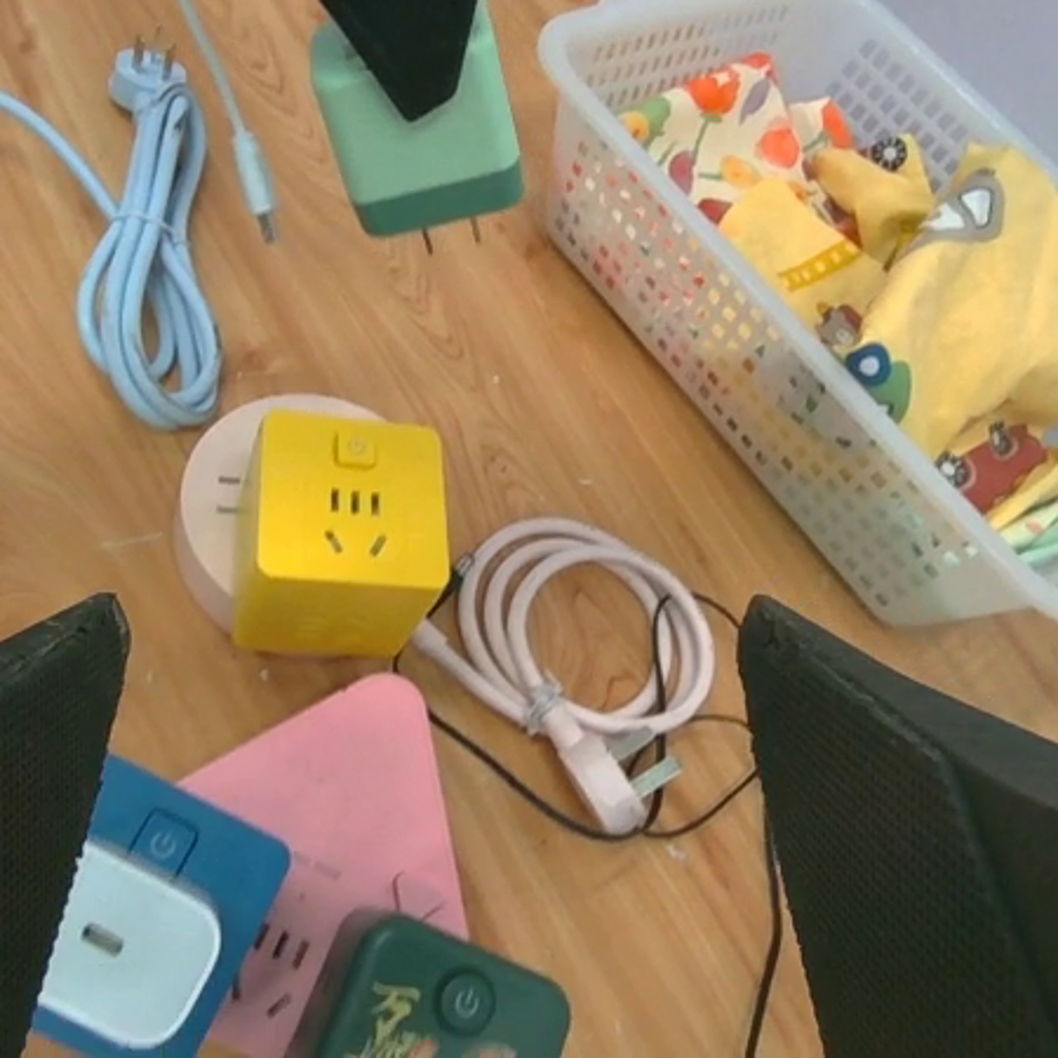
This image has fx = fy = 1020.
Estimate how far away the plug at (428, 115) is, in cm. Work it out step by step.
Physical size ≈ 3.9 cm
Endpoints: (330, 137), (509, 98)
Apparent size = √((509 − 330)² + (137 − 98)²) = 183 px
Depth = focal length × physical size ÷ apparent size = 1020 × 3.9 ÷ 183 = 21.7 cm
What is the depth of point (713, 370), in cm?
46.9
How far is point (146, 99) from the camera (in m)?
0.47
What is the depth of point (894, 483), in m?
0.41
